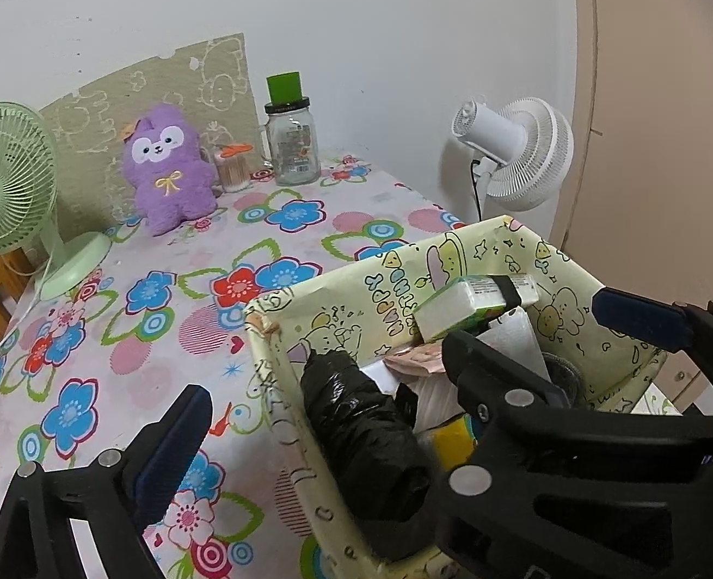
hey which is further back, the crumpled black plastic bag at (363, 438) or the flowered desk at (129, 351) flowered desk
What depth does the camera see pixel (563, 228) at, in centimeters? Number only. 113.0
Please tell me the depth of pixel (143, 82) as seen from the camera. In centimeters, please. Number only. 41.2
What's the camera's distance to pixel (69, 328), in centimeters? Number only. 30.9
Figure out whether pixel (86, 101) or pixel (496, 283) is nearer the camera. pixel (496, 283)
